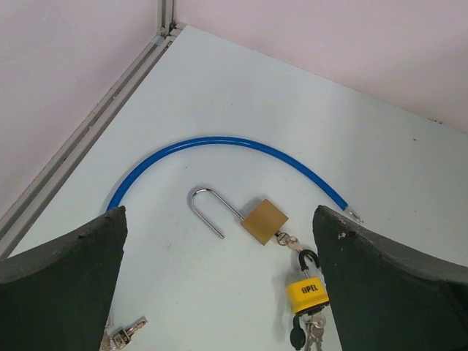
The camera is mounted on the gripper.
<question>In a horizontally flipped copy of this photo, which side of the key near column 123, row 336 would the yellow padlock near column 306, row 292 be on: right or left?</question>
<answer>Left.</answer>
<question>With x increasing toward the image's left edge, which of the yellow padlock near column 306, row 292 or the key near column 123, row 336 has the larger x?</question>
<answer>The key.</answer>
